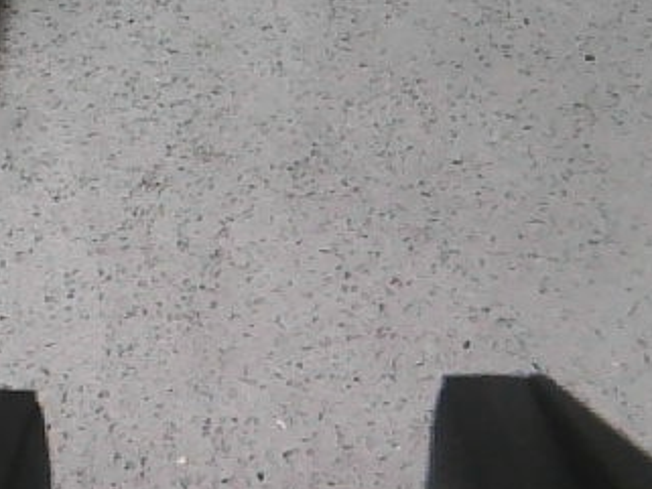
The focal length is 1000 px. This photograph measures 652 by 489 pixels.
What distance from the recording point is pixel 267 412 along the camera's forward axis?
292 mm

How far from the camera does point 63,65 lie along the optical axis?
0.354 m

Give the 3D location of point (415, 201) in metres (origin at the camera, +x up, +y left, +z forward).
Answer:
(0.014, -0.029, 0.338)

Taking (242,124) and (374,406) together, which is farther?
(242,124)

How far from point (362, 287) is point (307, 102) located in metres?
0.077

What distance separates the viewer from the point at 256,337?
0.304 m

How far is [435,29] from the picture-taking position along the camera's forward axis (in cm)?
38.2

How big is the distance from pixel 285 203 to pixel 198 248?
0.034 meters

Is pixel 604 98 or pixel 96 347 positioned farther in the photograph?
pixel 604 98

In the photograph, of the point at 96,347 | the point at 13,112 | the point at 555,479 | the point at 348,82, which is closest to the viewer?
the point at 555,479

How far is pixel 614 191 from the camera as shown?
0.348 metres

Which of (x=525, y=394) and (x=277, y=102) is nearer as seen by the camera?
(x=525, y=394)

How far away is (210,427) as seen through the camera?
0.287m

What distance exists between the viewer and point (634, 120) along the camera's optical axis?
366 millimetres

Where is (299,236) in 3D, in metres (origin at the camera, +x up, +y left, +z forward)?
(0.003, 0.009, 0.326)

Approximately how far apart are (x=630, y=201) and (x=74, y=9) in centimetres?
21.1

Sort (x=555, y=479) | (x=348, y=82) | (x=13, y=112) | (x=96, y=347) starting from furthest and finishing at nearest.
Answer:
(x=348, y=82)
(x=13, y=112)
(x=96, y=347)
(x=555, y=479)

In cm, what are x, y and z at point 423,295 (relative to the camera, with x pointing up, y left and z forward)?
(-1.6, -3.0, 31.9)

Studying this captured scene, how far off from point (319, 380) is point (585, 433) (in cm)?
19.6

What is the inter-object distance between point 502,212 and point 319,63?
86 mm

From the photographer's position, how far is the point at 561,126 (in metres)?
0.362

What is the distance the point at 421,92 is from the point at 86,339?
151 mm

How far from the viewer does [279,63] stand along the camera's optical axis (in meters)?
0.365
